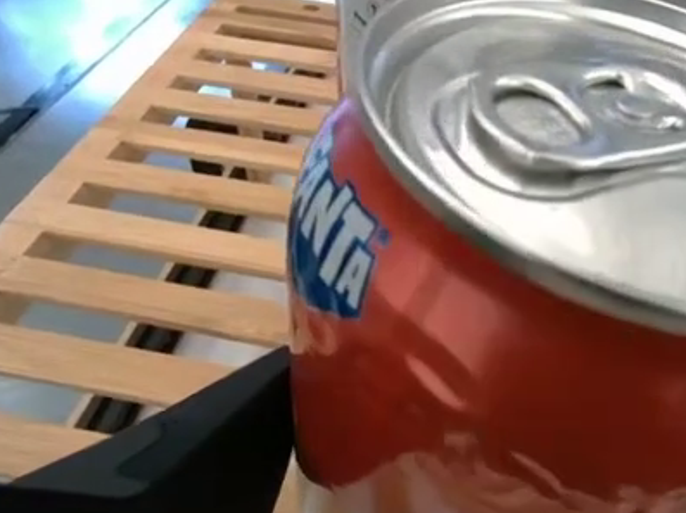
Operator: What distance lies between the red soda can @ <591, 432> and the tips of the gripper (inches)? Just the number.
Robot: 2.1
